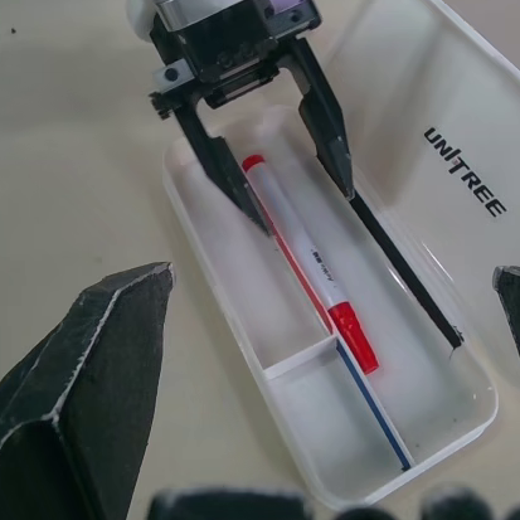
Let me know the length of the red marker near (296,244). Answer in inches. 4.8 inches
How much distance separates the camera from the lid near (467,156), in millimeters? 214 millimeters
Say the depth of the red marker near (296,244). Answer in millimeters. 240 millimeters
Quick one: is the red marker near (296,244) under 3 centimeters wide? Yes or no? yes
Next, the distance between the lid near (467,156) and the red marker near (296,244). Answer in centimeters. 8.7 centimeters
